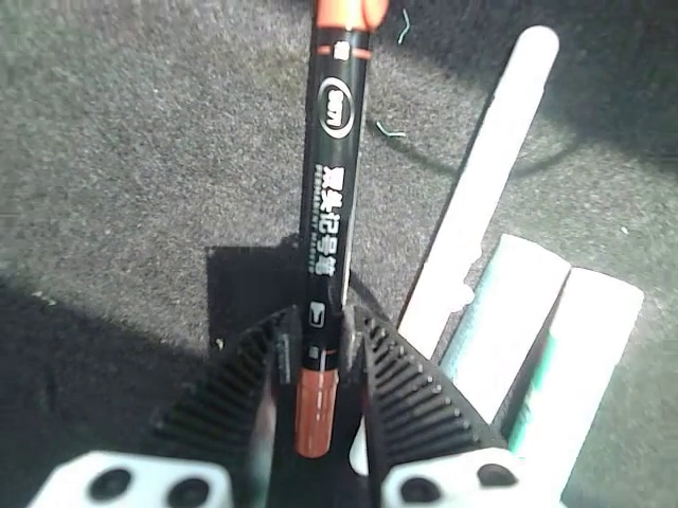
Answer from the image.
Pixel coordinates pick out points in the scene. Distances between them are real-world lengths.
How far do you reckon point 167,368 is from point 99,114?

~81 millimeters

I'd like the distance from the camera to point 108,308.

~150 millimeters

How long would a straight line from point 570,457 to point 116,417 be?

~152 millimeters

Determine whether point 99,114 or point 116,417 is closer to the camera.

point 99,114

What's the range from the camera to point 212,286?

~150 millimeters

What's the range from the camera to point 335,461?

~168 millimeters

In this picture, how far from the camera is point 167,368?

~157 millimeters

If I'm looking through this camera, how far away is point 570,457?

~160 millimeters

